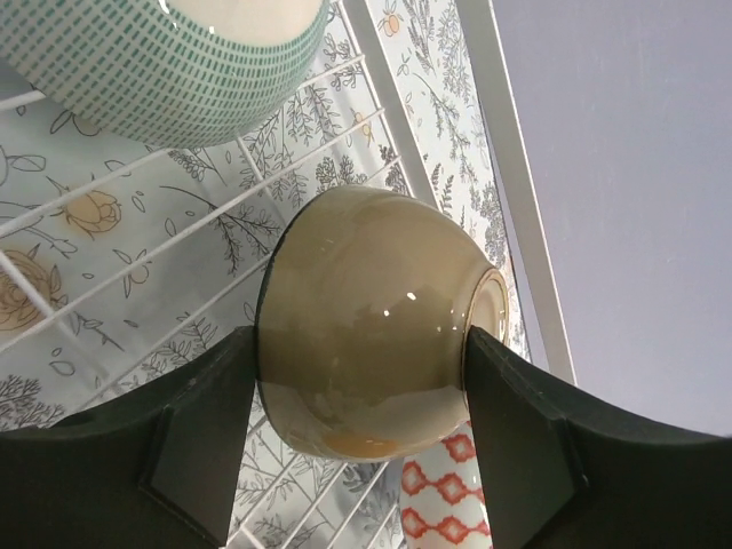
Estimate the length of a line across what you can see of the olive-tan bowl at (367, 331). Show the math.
Real span ≈ 9.2 cm
Edge pixels: (336, 458), (421, 203)
Span in the image = √((421 − 336)² + (458 − 203)²) = 269 px
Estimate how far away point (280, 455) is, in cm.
24.1
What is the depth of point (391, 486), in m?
0.315
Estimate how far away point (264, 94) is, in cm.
13.6
